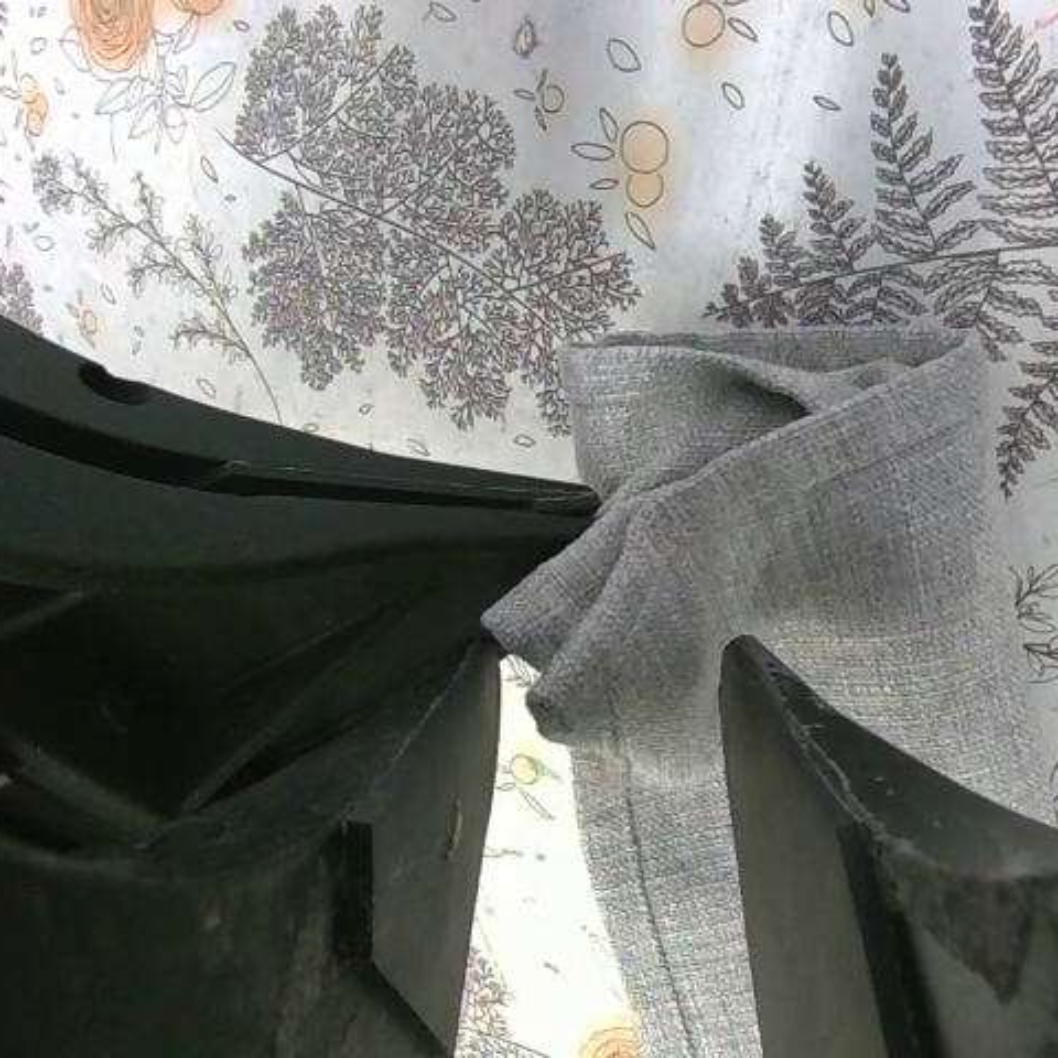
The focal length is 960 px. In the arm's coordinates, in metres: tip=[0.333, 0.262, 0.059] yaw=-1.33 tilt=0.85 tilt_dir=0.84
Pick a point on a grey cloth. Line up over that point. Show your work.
Grey cloth: pixel (781, 450)
Going straight down, the gripper lands at: (607, 657)
Offset right in the picture ≈ 0.023 m
Offset up in the picture ≈ 0.032 m
Picture right, in the arm's axes = (cos(yaw), sin(yaw)) = (cos(-1.33), sin(-1.33)) = (0.238, -0.971)
Picture up, in the arm's axes = (-sin(yaw), cos(yaw)) = (0.971, 0.238)
Move = offset right · picture right + offset up · picture up = 0.023 · (0.238, -0.971) + 0.032 · (0.971, 0.238) = (0.037, -0.015) m
Goal = tip + move = (0.333, 0.262) + (0.037, -0.015) = (0.370, 0.247) m
Length of the move = √(0.037² + (-0.015)²) = 0.040 m
Lined up to begin with (within 0.02 m)? 0.040 ≥ 0.02, so no
